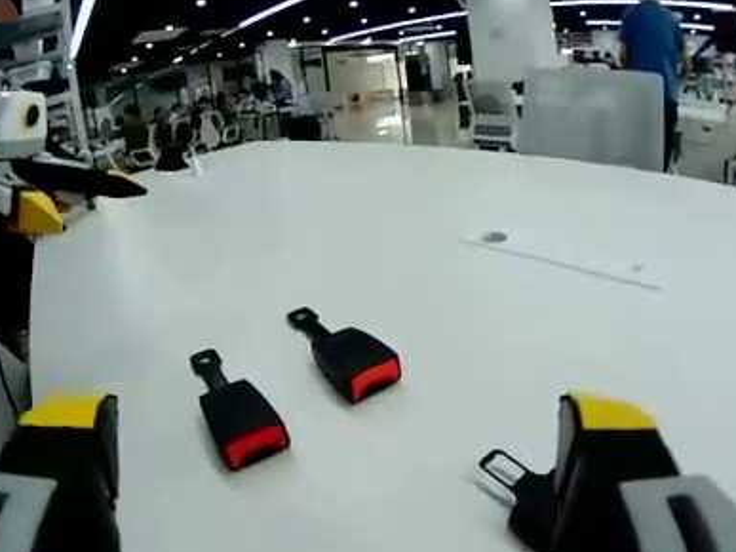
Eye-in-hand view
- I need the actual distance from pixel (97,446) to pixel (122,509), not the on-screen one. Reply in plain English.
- Close to 164 mm.
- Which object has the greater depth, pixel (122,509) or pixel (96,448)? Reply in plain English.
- The farther one is pixel (122,509).
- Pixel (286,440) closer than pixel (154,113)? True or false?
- True.
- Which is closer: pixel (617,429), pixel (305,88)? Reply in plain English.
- pixel (617,429)
